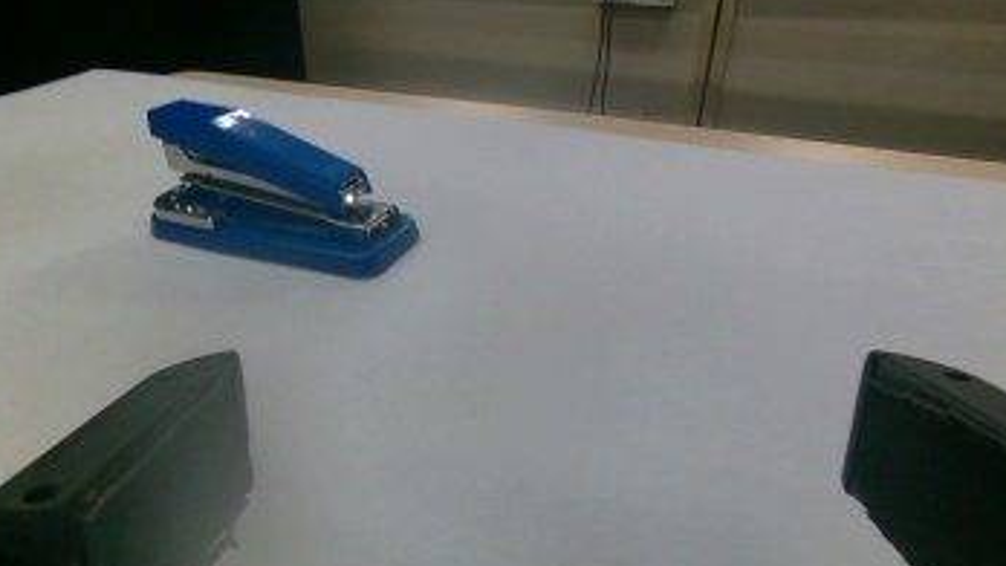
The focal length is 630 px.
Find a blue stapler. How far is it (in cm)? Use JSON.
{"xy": [270, 200], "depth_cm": 29.1}
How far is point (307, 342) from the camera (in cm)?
24.0
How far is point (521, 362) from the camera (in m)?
0.227
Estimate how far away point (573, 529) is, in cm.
17.0
